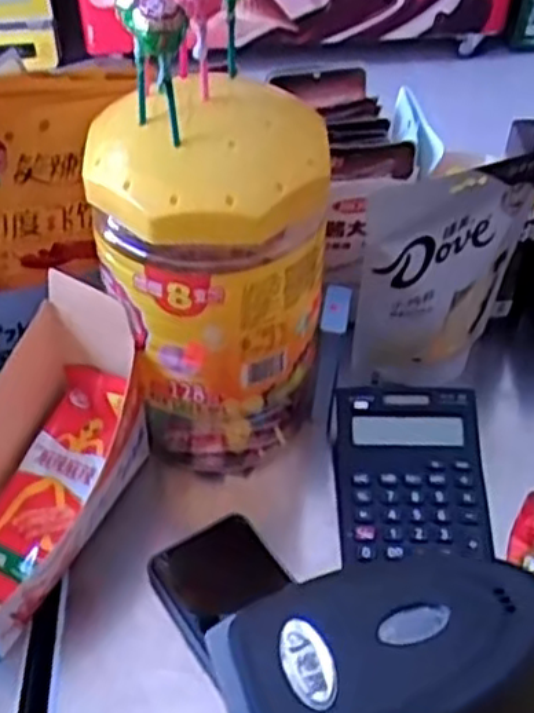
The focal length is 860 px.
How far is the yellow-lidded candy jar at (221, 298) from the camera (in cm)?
57.1
